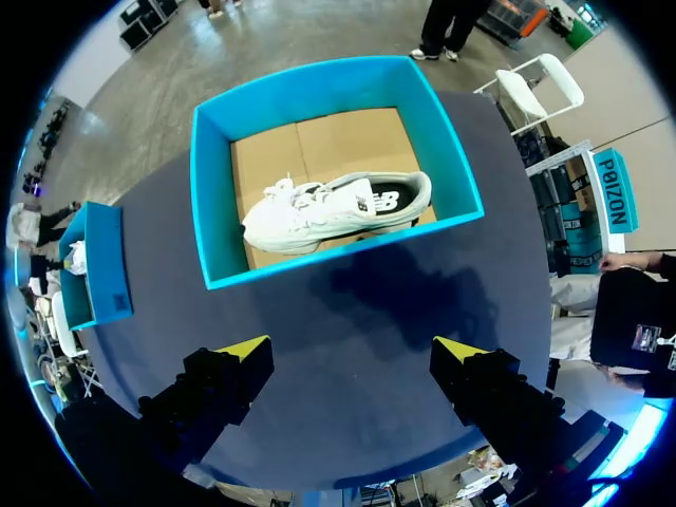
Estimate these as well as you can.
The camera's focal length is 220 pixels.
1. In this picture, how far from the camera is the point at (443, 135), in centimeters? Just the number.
27.6
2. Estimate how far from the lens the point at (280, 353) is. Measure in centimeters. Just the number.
37.6
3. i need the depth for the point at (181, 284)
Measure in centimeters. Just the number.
36.5
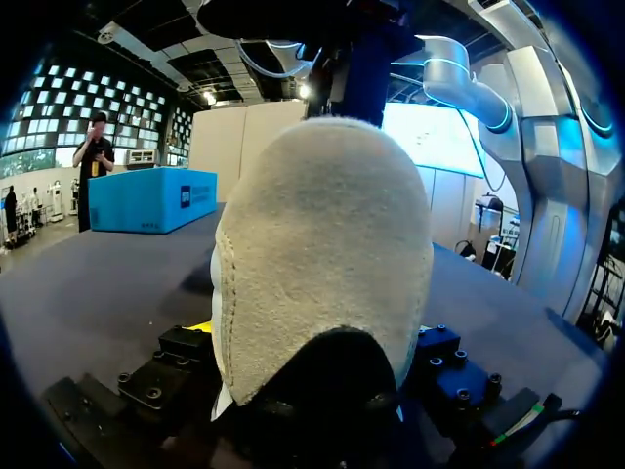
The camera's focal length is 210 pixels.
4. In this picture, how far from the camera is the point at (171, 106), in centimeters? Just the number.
379.4
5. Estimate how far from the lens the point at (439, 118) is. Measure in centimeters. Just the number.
142.7
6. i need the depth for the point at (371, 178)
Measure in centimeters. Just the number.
4.3
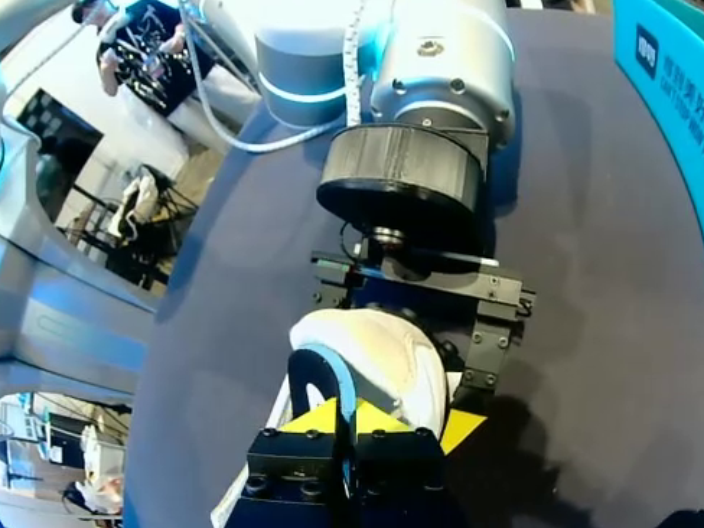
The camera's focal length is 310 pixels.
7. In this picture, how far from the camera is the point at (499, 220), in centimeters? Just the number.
22.2
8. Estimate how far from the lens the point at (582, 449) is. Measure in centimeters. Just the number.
12.4
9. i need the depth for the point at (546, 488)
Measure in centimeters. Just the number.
12.3
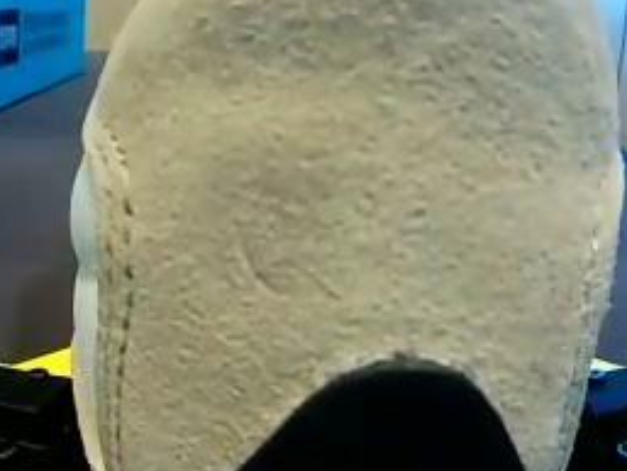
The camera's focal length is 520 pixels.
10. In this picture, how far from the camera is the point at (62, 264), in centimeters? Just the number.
20.1
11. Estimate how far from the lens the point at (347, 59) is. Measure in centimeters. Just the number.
4.8
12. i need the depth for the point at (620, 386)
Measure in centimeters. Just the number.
7.4
